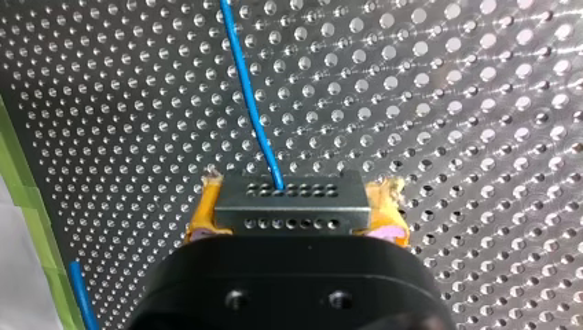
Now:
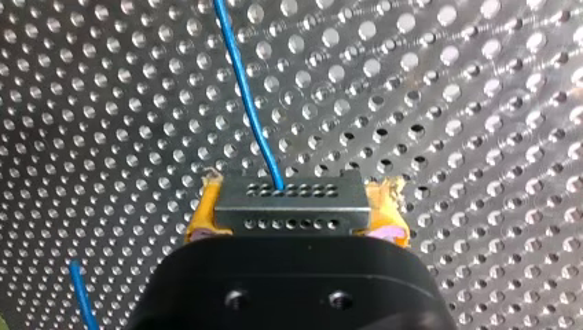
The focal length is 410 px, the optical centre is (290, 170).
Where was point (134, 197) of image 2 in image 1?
hidden
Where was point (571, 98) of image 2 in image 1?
[579, 234]
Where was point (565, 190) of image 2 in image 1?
[572, 300]
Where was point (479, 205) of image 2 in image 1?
[503, 302]
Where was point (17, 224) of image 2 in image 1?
[118, 262]
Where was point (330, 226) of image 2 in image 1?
moved
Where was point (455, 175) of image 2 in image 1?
[486, 277]
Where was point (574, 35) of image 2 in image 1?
out of view
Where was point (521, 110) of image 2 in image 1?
[541, 238]
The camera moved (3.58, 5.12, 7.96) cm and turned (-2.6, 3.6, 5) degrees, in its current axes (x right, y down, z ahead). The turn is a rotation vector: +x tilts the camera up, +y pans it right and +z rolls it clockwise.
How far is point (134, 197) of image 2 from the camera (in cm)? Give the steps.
Same point in image 1: hidden, so can't triangulate
Estimated depth ~ 32.2 cm
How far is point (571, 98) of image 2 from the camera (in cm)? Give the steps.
Same point in image 1: (579, 234)
Lens distortion: small
Corrected for the turn = (579, 234) rotated by (2.6, -3.6, -5) degrees = (544, 190)
Disparity in y = 190 - 98 = 92 px
Pixels from centre = 190 - 170 = 20 px
Depth = (focal length * move down - pixels from centre * move ahead) / disparity = (410 * 5.12 - 20 * 7.96) / 92 = (2099.2 - 159.2) / 92 = 1940 / 92 = 21.1 cm
